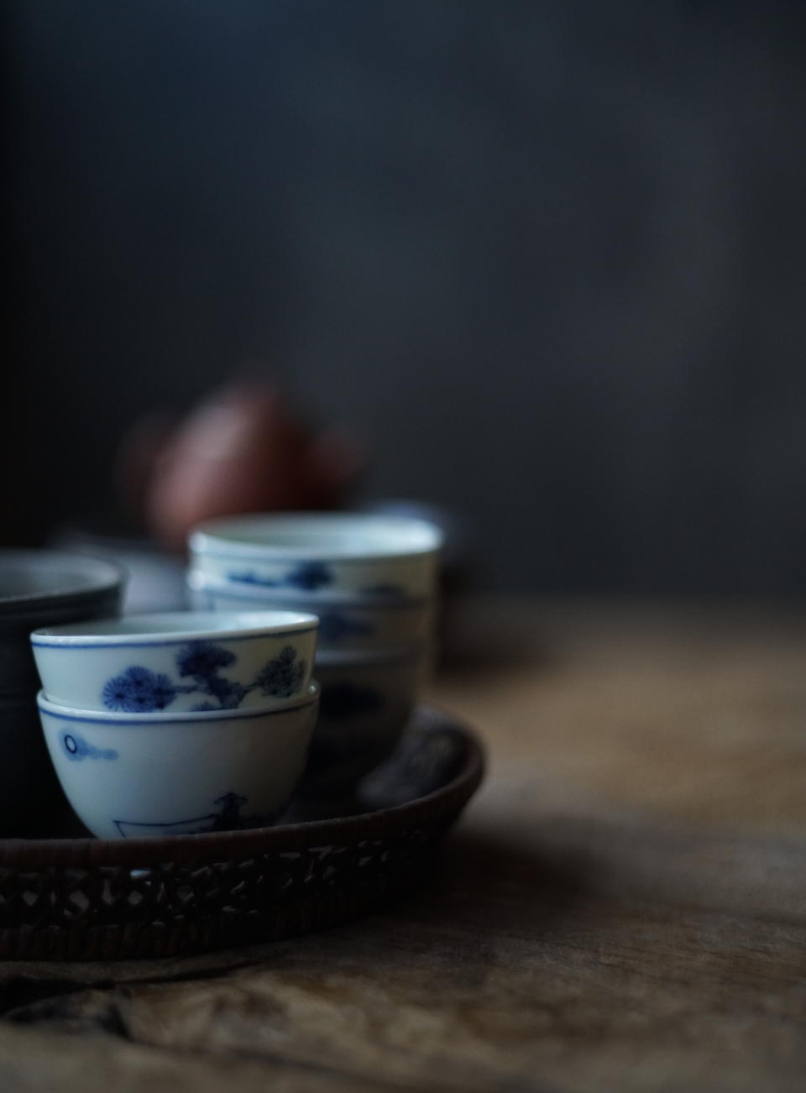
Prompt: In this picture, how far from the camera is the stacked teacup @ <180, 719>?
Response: 40.0 cm.

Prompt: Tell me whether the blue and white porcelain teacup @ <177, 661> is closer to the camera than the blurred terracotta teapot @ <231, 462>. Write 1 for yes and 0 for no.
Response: 1

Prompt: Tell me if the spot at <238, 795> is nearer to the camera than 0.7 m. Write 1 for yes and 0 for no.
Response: 1

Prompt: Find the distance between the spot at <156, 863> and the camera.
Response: 38.6 cm.

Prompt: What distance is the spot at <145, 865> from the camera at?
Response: 38.6 cm.

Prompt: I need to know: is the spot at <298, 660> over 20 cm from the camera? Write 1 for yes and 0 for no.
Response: 1

